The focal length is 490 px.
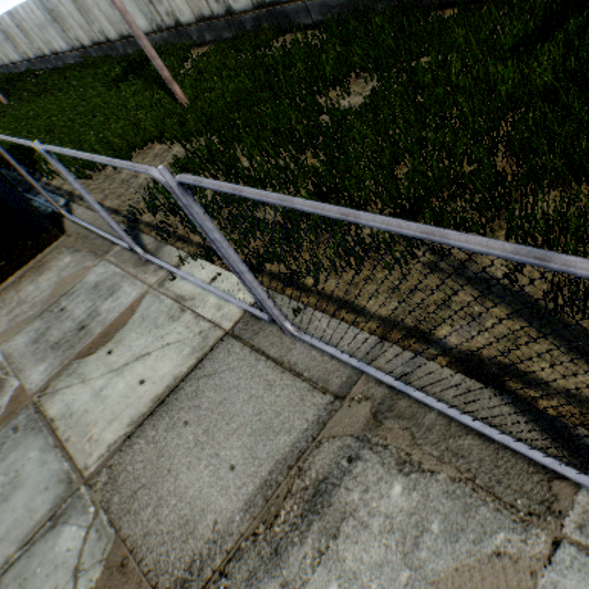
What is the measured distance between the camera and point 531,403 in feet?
12.2

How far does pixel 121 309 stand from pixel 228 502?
390cm

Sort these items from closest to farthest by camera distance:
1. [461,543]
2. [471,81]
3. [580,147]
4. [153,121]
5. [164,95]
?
[461,543], [580,147], [471,81], [153,121], [164,95]

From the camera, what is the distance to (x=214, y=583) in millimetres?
3922

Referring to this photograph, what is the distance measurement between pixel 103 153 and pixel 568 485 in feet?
42.2

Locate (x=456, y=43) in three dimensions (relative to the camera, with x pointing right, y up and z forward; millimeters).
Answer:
(2967, 4585, 8326)

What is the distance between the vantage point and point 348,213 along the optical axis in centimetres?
242

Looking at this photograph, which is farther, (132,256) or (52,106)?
(52,106)

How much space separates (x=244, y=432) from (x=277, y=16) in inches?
539

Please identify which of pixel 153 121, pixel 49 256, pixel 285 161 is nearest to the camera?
pixel 285 161

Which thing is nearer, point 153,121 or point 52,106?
point 153,121

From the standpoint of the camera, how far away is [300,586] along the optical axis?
3.58 metres

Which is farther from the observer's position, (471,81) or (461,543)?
(471,81)

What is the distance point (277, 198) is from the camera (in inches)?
113

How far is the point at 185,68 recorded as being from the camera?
16.6 m

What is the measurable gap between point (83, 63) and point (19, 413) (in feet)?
82.1

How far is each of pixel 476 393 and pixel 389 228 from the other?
86.6 inches

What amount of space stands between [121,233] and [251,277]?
3.79m

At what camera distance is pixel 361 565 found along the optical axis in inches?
136

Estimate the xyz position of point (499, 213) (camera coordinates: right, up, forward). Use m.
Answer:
(2.34, 0.93, 5.25)

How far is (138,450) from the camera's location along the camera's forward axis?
208 inches

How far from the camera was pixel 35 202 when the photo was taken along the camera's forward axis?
1303cm

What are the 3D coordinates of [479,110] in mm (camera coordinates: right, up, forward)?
(2694, 2668, 6643)
